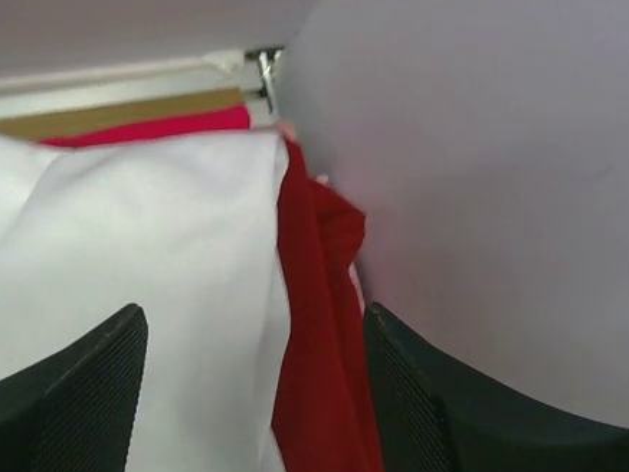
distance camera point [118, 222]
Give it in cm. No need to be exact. Approximately 18 cm.
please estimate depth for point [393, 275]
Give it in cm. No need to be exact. Approximately 34 cm.
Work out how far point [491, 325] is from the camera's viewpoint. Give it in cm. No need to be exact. Approximately 27 cm.
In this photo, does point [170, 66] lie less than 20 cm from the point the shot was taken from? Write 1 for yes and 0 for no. 0
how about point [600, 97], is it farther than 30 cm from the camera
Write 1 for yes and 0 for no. 0
